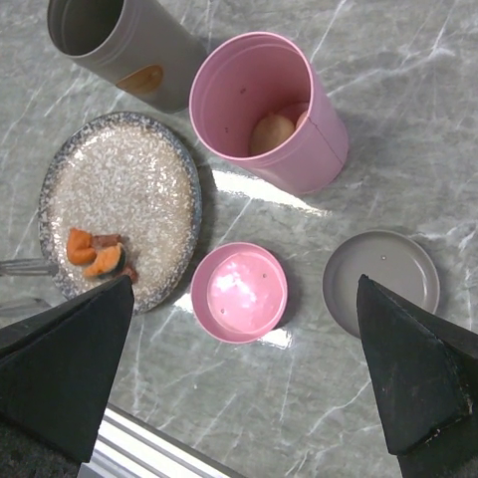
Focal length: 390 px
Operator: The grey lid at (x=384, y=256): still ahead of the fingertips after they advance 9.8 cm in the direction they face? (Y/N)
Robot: Y
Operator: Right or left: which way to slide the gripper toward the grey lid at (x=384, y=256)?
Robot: Right, that's it.
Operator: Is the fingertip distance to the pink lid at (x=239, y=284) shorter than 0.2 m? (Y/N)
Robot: N
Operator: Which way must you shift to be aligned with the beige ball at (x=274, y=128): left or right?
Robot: That's right.
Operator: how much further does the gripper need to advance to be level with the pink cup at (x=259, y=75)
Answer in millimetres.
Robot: Estimated 272 mm.
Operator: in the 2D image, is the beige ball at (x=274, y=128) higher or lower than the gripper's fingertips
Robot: In the 2D image, the beige ball at (x=274, y=128) appears higher than the gripper's fingertips.
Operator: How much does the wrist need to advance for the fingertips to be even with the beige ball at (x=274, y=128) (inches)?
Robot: It's 10.7 in.
